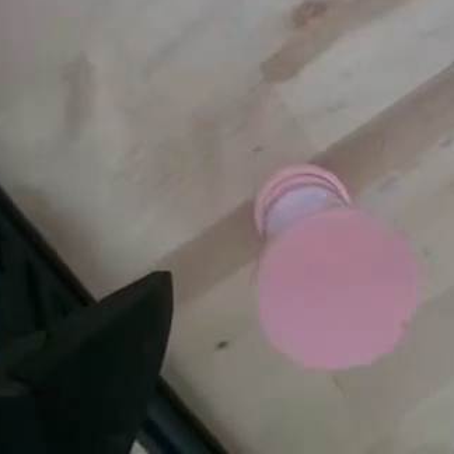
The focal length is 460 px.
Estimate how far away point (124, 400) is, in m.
0.08
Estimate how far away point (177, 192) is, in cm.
20.6
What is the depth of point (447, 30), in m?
0.19
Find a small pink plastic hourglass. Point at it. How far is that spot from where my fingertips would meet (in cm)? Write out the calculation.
Where the fingertips would meet: at (327, 285), depth ~ 11.0 cm
Small pink plastic hourglass: at (339, 278), depth ~ 11.2 cm
Forward = object depth - fingertip depth = 11.2 - 11.0 = 0.2 cm
Right of the fingertips ~ 0.3 cm
Down from the fingertips ~ -0.1 cm
Straight-line distance = sqrt(forward**2 + right**2 + down**2) = sqrt(0.2**2 + 0.3**2 + (-0.1)**2) = 0.4 cm
